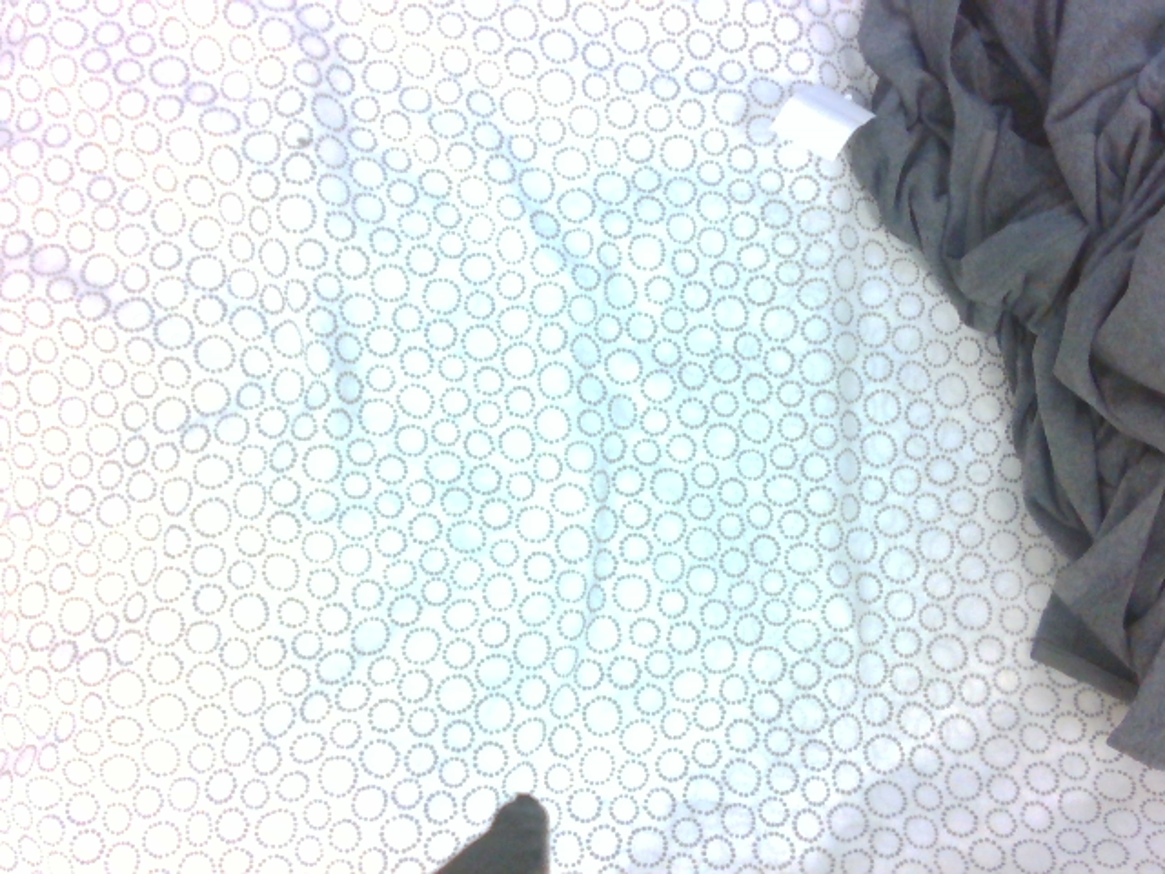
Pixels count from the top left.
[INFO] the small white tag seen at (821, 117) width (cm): 3.5
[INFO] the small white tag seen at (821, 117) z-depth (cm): 49.3
